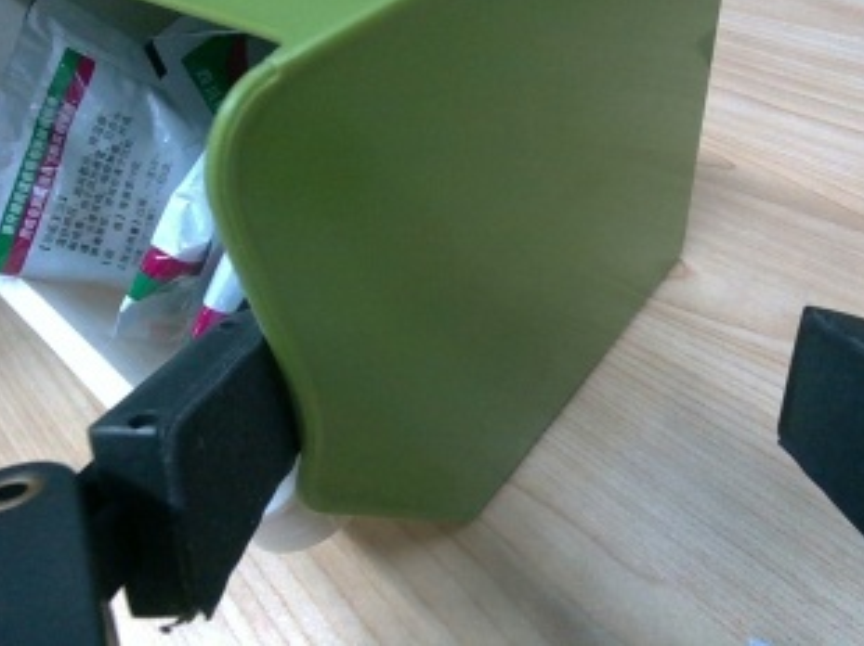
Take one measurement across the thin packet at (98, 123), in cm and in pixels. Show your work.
Actual size ≈ 6.7 cm
Endpoints: (36, 277), (132, 39)
Size in pixels = sqrt((132 - 36)^2 + (277 - 39)^2) = 257 px
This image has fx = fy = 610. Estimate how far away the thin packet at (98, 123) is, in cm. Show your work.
Distance from the camera = focal length * actual size / size in pixels = 610 * 6.7 / 257 = 15.9 cm
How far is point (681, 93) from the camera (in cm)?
15.3
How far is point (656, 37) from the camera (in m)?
0.121
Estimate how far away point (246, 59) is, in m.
0.174
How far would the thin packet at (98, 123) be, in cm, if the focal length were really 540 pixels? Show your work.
Distance from the camera = focal length * actual size / size in pixels = 540 * 6.7 / 257 = 14.1 cm
